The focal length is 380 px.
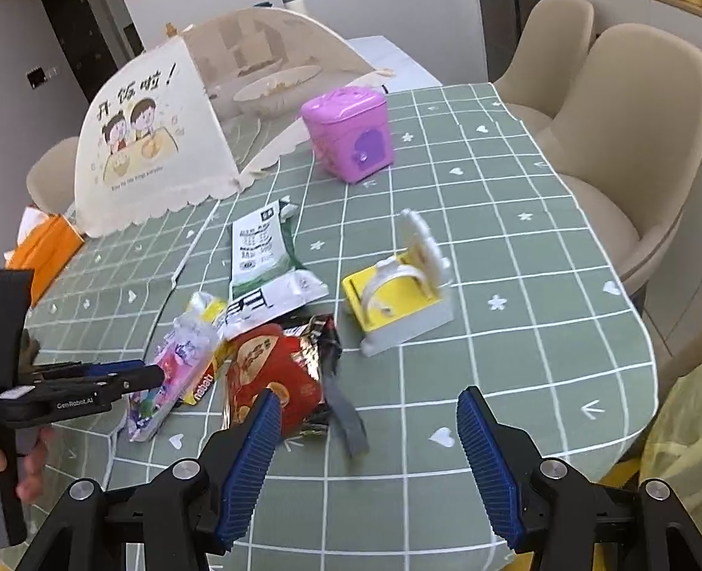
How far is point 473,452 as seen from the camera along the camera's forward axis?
0.312 ft

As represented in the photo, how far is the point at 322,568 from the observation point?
6.83 inches

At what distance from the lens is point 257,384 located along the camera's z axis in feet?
0.756

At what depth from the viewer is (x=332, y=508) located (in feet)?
0.651

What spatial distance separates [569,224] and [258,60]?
2.254 ft

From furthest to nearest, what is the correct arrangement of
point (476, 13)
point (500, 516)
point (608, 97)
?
point (476, 13), point (608, 97), point (500, 516)

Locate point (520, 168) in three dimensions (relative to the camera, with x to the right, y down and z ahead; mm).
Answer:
(185, -131, 370)

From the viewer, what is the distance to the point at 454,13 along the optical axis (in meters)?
1.578

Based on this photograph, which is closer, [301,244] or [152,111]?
[301,244]

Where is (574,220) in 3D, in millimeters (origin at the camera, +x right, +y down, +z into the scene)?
(205, -63, 301)

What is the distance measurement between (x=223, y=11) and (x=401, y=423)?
2.076m

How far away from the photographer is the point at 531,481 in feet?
0.229

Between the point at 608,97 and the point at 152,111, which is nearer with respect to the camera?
the point at 152,111

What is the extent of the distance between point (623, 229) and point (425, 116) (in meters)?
0.567

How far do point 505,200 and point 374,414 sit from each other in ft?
0.784

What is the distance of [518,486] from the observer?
2.72 inches

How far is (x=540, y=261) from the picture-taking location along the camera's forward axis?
11.09 inches

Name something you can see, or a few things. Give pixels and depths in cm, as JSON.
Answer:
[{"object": "green checked tablecloth", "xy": [520, 270], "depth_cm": 28.0}, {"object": "food cover", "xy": [149, 148], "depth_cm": 49.1}, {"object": "pink toy bin", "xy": [350, 136], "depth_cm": 37.0}, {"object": "yellow-and-white holder", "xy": [399, 292], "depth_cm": 25.9}, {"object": "beige chair", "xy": [630, 136], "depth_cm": 61.3}]
